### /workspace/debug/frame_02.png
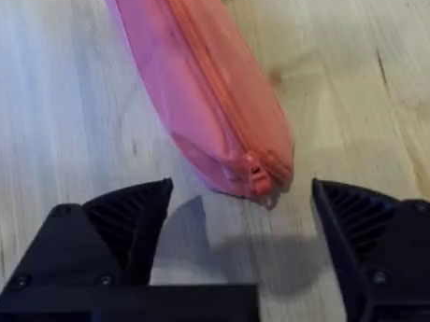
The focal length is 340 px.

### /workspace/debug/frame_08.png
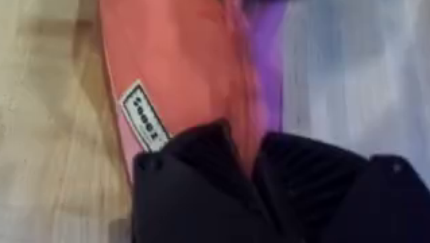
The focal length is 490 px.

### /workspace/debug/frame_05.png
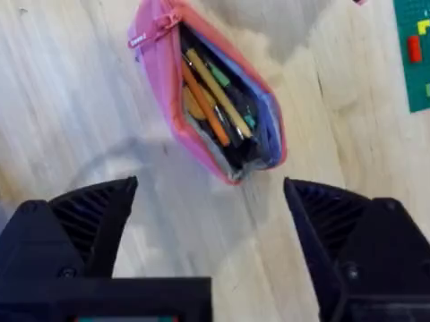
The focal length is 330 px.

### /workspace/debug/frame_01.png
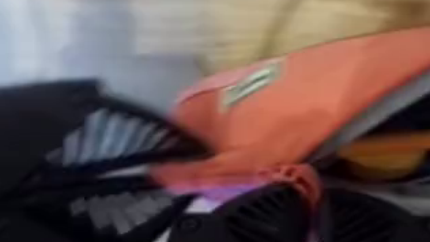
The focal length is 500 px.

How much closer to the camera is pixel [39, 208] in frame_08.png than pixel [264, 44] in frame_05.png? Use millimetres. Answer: 154
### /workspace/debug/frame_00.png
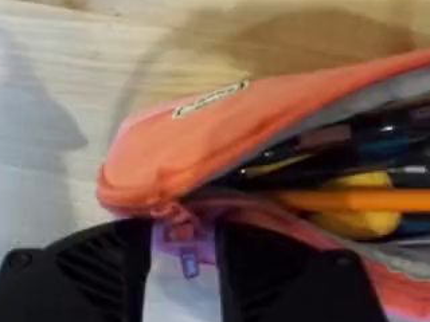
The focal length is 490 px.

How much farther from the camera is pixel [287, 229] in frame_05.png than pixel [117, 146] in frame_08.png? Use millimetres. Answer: 166
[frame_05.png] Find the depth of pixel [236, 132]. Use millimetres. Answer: 377
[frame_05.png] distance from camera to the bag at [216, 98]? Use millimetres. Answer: 361
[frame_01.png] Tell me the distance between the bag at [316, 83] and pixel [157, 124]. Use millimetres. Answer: 73
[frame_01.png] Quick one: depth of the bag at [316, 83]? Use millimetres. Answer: 216
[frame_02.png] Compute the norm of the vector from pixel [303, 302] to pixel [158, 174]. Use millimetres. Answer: 150
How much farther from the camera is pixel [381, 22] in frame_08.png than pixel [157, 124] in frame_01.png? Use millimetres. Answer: 117
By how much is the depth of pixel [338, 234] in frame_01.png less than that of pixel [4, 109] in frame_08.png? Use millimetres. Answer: 127
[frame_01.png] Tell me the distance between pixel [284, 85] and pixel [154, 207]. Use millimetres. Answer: 81
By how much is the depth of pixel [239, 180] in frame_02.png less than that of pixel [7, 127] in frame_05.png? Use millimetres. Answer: 144
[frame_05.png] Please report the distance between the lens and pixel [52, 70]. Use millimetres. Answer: 364
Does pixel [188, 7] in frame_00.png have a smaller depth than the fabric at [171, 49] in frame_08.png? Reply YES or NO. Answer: NO
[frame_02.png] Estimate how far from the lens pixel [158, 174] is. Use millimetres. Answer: 283
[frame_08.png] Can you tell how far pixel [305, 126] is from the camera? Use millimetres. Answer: 300
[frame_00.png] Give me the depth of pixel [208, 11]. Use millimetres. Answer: 256
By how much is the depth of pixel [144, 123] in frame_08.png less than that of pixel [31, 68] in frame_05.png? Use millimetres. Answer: 145
